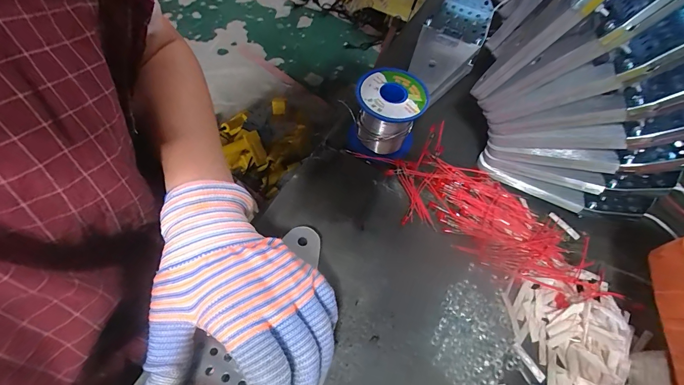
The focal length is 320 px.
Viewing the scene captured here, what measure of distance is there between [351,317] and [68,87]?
9.07 inches

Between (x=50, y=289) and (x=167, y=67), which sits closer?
(x=50, y=289)

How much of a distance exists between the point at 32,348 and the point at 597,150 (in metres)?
0.40

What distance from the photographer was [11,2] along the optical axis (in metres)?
0.16

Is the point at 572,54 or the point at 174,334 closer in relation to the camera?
the point at 174,334

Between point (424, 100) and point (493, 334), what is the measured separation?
0.20m

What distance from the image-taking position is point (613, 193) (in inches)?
10.71

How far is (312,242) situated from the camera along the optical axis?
0.27 m

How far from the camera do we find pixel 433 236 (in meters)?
0.29

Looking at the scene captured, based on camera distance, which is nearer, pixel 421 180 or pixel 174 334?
pixel 174 334

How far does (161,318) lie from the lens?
0.18 meters

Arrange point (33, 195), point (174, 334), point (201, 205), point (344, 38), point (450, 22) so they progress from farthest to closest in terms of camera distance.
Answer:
1. point (344, 38)
2. point (450, 22)
3. point (201, 205)
4. point (174, 334)
5. point (33, 195)

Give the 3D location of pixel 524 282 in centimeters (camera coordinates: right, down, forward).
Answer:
(14.9, 7.3, 26.4)

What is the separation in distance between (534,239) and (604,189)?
7.0 centimetres

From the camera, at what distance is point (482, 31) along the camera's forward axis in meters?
0.37

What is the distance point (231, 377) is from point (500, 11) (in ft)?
1.49

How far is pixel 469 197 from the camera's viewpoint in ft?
1.00

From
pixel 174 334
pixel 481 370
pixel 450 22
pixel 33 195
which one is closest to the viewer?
pixel 33 195

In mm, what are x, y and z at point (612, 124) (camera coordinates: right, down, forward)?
(196, -49, 235)

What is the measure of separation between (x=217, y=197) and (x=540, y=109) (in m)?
0.25

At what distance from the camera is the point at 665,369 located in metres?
0.21

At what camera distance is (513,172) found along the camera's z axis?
30.6 cm

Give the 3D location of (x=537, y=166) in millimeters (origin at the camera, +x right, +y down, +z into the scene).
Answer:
(176, -23, 291)
